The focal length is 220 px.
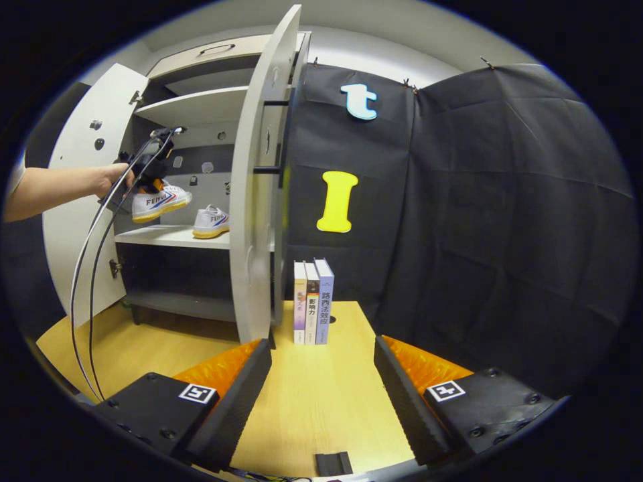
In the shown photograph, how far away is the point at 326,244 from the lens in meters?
1.009

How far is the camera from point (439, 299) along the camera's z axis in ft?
2.576

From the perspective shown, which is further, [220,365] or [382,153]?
[382,153]

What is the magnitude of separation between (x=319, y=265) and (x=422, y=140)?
2.876 feet

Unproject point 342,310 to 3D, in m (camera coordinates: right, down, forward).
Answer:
(0.084, 0.313, 0.801)

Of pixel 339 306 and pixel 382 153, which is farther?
pixel 382 153

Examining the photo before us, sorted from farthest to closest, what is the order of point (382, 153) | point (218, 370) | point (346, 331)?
point (382, 153), point (346, 331), point (218, 370)

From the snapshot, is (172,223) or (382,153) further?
(382,153)

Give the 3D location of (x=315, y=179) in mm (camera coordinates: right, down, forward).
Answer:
(-28, -309, 914)

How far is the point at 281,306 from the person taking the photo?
525 mm

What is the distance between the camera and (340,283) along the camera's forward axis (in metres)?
1.081

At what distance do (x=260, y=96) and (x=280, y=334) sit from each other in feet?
2.173

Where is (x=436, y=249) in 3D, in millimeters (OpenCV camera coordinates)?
(499, 38, 835)

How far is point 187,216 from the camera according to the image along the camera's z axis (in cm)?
66.9

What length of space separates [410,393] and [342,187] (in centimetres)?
96.1

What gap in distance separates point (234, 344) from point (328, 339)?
0.939 ft

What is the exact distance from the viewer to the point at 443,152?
2.550 ft

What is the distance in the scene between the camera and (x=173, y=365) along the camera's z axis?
0.346 metres

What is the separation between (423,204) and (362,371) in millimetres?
828

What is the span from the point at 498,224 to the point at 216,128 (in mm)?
1076

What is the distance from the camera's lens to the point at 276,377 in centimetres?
39.6

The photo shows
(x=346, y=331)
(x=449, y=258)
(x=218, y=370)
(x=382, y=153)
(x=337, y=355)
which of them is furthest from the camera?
(x=382, y=153)

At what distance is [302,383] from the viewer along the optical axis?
385mm
